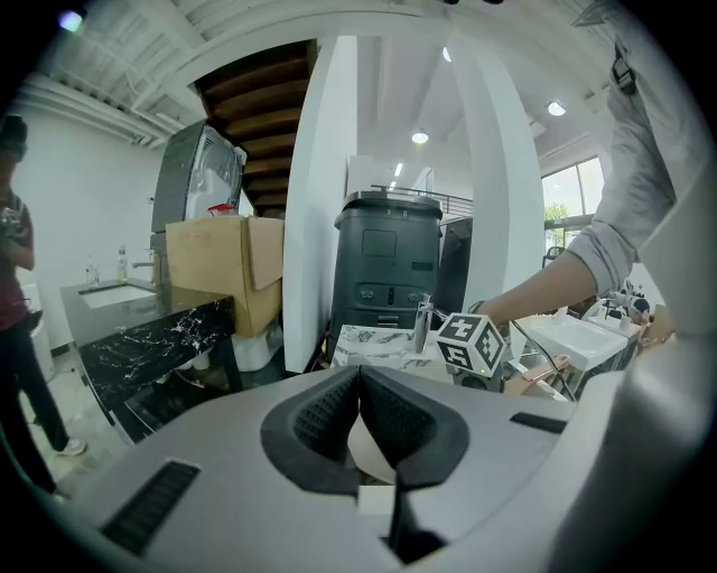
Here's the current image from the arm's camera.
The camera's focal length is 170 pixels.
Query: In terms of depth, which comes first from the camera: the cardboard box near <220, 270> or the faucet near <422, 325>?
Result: The faucet is nearer the lens.
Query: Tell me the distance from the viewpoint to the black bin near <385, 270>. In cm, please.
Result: About 82.4 cm from the camera.
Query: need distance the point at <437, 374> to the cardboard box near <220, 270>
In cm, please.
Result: Around 80.5 cm, point to point.
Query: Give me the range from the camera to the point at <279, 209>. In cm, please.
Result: Roughly 246.6 cm from the viewpoint.
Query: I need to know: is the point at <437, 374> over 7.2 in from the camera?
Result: yes
